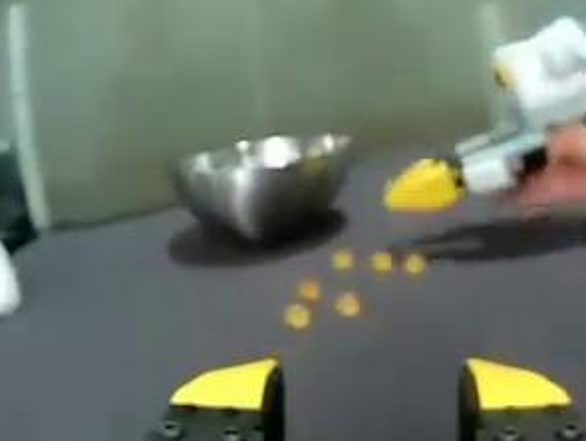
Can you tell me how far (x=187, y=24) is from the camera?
0.643m

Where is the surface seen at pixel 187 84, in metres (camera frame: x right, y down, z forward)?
(-0.184, -0.222, 0.672)

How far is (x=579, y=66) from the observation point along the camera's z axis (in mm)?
241

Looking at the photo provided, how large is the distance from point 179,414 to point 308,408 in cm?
12.1

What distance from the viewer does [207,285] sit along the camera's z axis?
1.168 ft

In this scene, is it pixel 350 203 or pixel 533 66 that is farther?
pixel 350 203

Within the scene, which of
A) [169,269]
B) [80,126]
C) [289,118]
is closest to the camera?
[169,269]

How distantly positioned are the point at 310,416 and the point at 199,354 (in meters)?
0.095

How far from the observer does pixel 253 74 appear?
2.330 ft

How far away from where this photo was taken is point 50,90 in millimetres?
583

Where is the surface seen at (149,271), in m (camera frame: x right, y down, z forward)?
(-0.144, 0.053, 0.405)

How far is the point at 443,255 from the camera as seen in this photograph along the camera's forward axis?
1.103 feet

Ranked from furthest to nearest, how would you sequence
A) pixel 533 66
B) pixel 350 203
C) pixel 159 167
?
pixel 159 167 → pixel 350 203 → pixel 533 66

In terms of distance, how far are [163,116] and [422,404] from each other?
61.9 cm

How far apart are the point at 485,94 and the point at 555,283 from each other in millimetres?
815

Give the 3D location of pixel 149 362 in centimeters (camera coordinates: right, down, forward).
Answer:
(-9.5, 9.2, 25.2)

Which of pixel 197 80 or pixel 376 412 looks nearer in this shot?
pixel 376 412

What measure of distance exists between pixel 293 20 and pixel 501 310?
0.645 metres

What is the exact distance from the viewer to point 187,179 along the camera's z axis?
15.67 inches

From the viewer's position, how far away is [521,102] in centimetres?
27.0

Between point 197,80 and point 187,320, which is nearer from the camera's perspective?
point 187,320

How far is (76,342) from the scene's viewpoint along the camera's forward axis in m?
0.282

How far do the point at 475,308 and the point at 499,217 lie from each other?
17.9cm
